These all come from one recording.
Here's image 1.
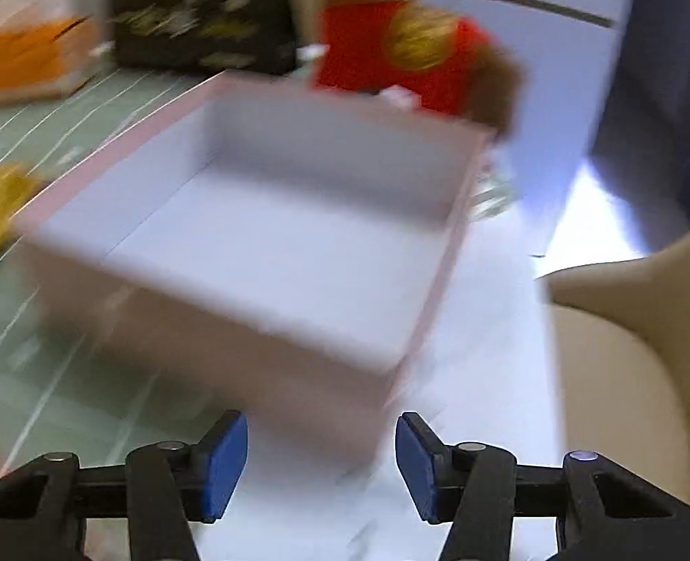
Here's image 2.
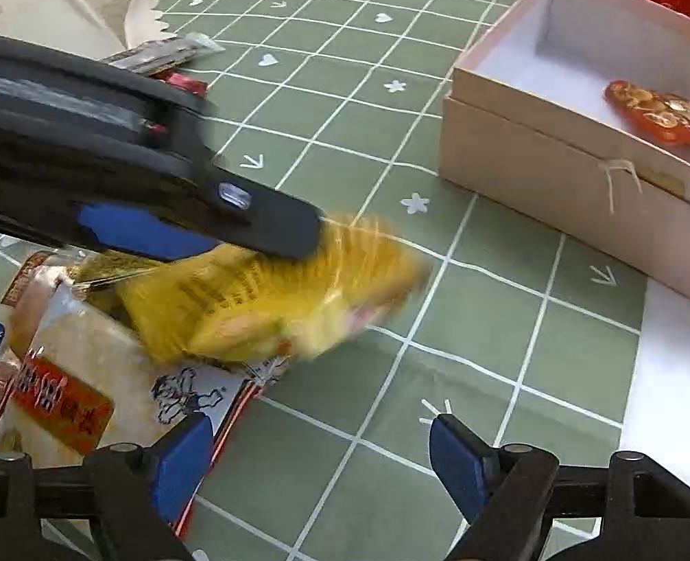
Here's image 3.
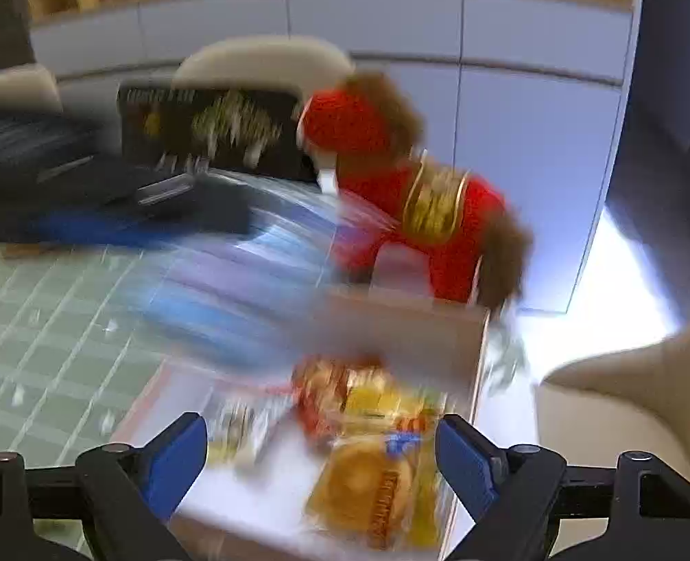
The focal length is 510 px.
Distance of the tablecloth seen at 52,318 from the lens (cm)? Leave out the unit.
44.8
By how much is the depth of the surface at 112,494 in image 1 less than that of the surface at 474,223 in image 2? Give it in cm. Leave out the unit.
17.0
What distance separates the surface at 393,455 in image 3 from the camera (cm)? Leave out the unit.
29.0
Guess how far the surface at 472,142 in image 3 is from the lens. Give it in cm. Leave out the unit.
125.4
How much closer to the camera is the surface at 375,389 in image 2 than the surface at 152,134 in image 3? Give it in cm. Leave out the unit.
33.6
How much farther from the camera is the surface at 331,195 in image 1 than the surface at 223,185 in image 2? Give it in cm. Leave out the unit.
22.8
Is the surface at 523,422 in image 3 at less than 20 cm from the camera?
No.
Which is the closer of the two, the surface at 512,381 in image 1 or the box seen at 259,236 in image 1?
surface at 512,381 in image 1
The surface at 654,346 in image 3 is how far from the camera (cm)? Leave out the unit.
70.8
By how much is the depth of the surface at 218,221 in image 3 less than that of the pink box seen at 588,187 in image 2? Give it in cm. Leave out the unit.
7.3
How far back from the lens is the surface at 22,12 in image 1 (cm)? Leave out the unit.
43.5
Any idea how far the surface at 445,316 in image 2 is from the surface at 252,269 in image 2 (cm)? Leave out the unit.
9.6
